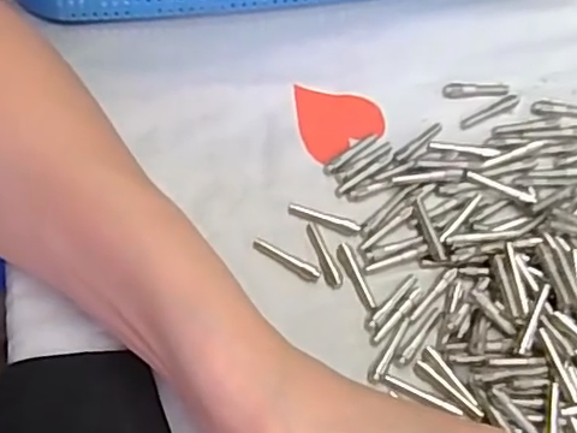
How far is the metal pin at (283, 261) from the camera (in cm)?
27.5
